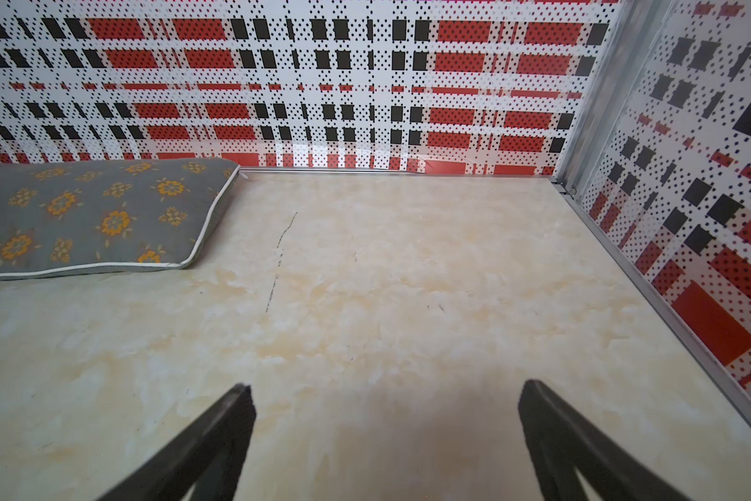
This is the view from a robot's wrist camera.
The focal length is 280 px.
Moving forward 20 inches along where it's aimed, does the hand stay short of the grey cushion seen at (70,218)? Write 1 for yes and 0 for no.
0

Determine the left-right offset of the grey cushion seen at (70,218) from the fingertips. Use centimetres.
30.1 left

